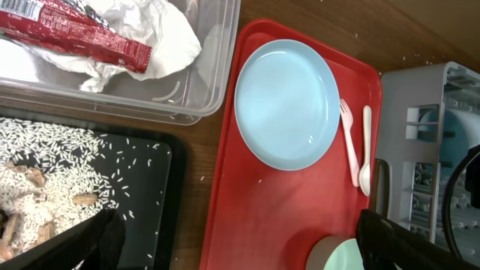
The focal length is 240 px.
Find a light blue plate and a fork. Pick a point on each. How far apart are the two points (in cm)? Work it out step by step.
Light blue plate: at (289, 103), depth: about 36.6 cm
Fork: at (349, 142), depth: about 41.5 cm
Offset in the image plane: about 12.8 cm
Depth offset = 41.5 - 36.6 = 4.9 cm
Distance = sqrt(offset in the image plane^2 + depth offset^2) = sqrt(12.8^2 + 4.9^2) = 13.7 cm
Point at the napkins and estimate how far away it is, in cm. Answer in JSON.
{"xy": [161, 34], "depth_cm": 26.6}
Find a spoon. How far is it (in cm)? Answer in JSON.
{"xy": [365, 151], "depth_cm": 42.7}
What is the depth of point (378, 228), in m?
0.080
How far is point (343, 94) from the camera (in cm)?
41.8
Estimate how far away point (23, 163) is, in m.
0.229
